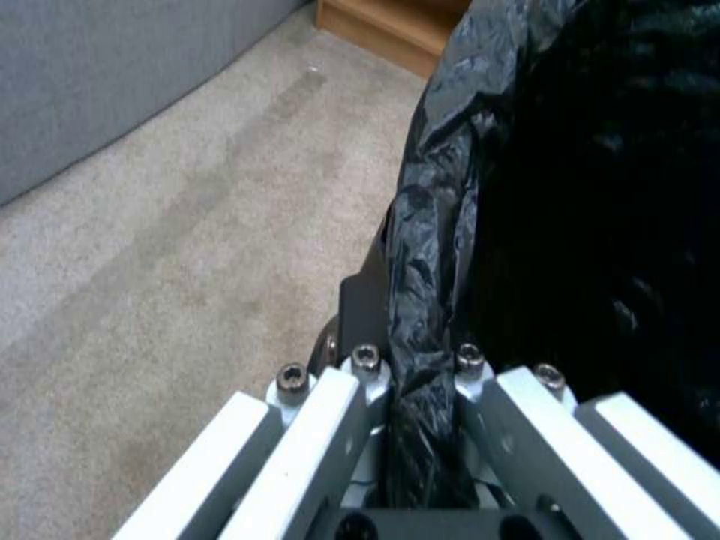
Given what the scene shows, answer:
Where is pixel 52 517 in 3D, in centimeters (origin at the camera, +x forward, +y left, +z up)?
(30.0, 25.6, -15.4)

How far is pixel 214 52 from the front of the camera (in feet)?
2.29

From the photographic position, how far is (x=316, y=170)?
25.25 inches

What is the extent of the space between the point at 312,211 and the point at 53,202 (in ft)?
1.12

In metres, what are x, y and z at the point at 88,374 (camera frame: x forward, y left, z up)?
(0.367, 0.276, -0.080)

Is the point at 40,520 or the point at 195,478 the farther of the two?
the point at 40,520

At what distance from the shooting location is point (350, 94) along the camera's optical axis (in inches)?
32.48

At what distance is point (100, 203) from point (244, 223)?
0.613 feet

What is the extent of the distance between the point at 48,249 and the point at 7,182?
0.270 ft

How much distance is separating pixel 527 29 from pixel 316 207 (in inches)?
18.96

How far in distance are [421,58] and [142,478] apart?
0.91 meters

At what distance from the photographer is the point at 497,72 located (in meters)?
0.12

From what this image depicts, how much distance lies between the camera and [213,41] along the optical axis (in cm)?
68.8

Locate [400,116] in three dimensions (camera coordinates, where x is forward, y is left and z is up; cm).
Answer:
(82.7, -9.1, 25.8)

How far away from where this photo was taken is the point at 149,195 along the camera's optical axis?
517mm

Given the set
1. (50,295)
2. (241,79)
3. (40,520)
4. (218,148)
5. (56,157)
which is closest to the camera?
(40,520)

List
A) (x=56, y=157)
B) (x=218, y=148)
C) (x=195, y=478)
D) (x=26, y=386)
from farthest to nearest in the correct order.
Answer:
(x=218, y=148) > (x=56, y=157) > (x=26, y=386) > (x=195, y=478)

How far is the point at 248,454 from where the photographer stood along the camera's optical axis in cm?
7.5

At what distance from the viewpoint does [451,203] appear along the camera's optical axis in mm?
109

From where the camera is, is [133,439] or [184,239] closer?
[133,439]

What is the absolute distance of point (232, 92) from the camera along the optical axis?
2.349 feet

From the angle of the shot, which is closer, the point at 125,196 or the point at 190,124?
the point at 125,196

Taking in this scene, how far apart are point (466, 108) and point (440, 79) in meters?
0.01
